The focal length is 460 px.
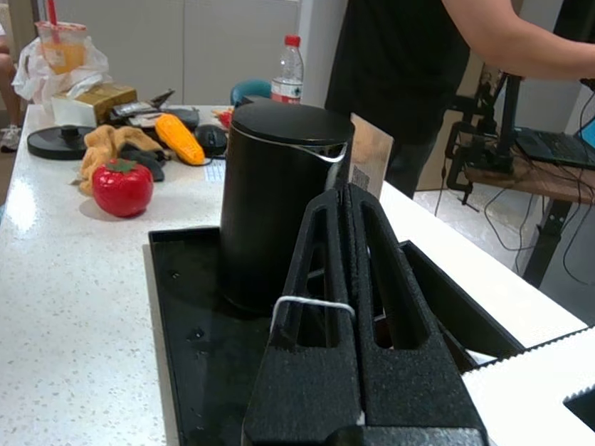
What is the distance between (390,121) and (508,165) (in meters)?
0.304

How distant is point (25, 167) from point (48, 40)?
0.308 metres

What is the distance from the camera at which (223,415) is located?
0.351m

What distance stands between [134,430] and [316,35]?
2228 mm

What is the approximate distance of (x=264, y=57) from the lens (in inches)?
80.96

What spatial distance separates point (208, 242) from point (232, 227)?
142mm

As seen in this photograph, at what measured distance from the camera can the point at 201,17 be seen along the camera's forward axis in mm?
1890

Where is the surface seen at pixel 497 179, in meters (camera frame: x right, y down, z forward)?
(0.449, -0.099, 1.020)

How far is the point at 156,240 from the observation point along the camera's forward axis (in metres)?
0.558

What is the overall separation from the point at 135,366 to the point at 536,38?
79.0 centimetres

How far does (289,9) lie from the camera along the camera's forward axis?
6.580ft

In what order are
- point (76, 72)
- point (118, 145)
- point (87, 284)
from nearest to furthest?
point (87, 284)
point (118, 145)
point (76, 72)

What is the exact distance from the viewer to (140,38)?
1.844m

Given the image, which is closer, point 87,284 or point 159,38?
point 87,284

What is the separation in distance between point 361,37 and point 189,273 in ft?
2.271

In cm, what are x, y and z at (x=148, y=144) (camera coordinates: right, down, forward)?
(-25.1, -13.2, 76.7)

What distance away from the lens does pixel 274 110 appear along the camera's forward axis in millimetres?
450

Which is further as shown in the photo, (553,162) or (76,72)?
(553,162)

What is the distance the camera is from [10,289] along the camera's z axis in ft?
1.520

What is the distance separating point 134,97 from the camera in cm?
95.7

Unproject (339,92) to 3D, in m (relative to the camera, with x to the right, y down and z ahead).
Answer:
(0.097, -0.310, 1.079)

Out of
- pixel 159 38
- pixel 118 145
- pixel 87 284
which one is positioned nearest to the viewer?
pixel 87 284

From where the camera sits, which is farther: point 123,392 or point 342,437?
point 123,392
